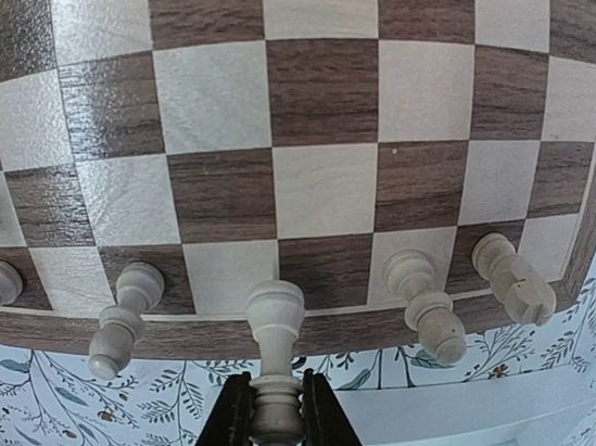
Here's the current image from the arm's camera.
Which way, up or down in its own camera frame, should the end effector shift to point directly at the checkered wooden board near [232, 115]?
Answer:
Move up in the image.
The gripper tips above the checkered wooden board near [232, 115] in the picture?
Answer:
No.
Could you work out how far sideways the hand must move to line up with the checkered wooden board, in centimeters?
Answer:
Roughly 1.2cm to the left.
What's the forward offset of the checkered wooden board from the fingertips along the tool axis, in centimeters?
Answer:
3.8cm more.
